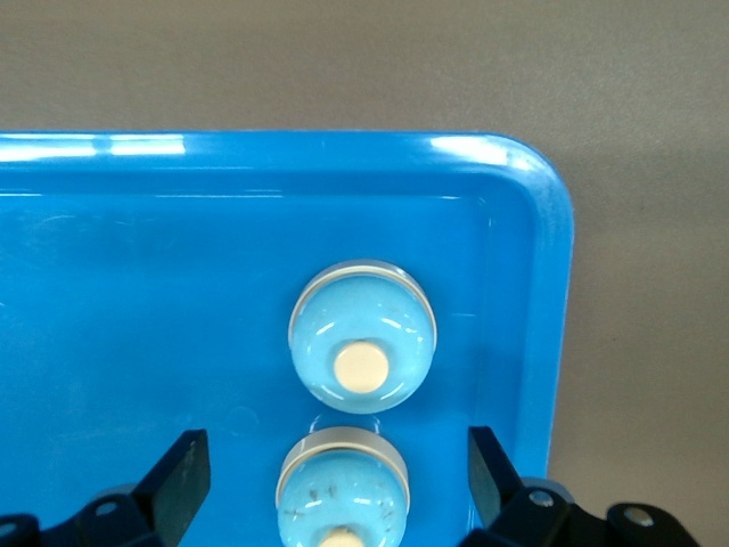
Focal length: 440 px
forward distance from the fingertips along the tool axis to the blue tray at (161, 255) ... 40 millimeters
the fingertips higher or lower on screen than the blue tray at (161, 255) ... lower
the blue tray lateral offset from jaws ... 81 millimeters left
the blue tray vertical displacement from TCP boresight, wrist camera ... 64 millimeters up
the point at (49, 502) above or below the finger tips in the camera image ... below
